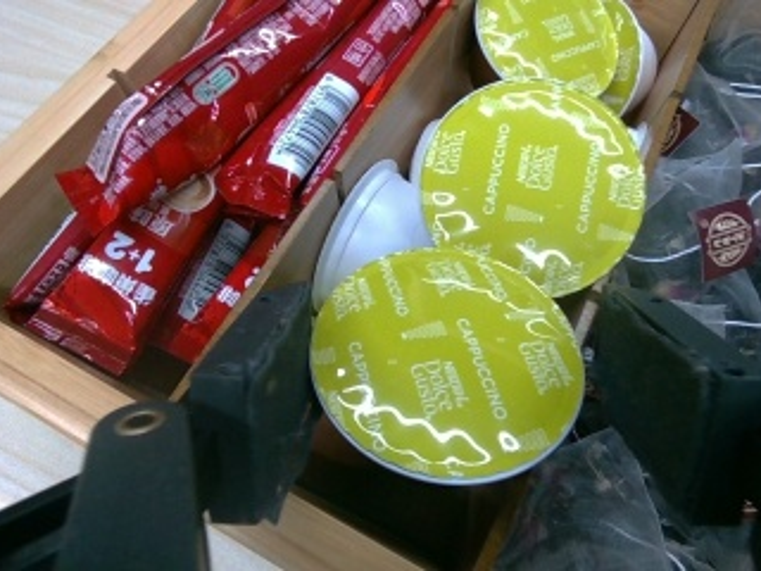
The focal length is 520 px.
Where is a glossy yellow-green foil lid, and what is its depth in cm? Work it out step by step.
Pixel: (448, 365)
Edges: (312, 365), (581, 365)
Size in pixels = 581 − 312 = 269 px
Real size ≈ 4.3 cm
Depth = focal length × real size ÷ size in pixels = 520 × 4.3 ÷ 269 = 8.3 cm
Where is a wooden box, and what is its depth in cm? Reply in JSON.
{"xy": [350, 526], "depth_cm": 9.9}
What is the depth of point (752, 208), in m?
0.154
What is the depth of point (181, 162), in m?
0.133
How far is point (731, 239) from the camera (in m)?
0.143
